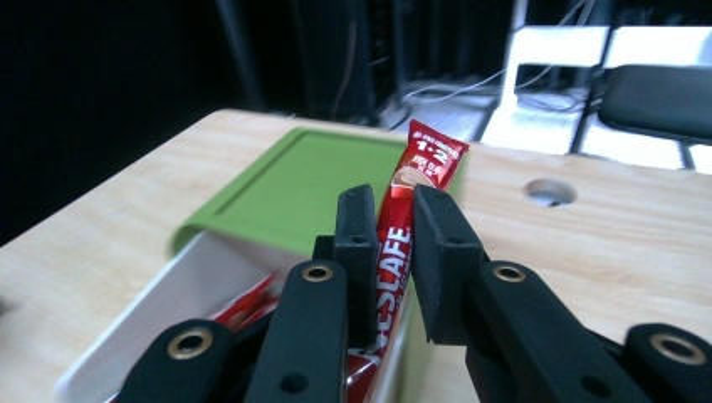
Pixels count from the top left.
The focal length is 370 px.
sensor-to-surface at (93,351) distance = 17.0 cm.
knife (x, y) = Not visible.
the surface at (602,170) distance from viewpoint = 41.2 cm.
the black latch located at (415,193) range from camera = No black latch visible.
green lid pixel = (293,190)
